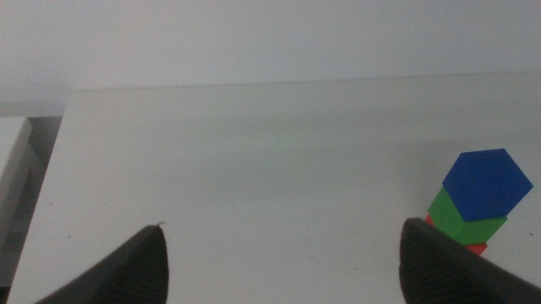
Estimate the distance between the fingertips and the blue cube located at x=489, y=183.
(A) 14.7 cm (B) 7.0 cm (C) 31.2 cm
C
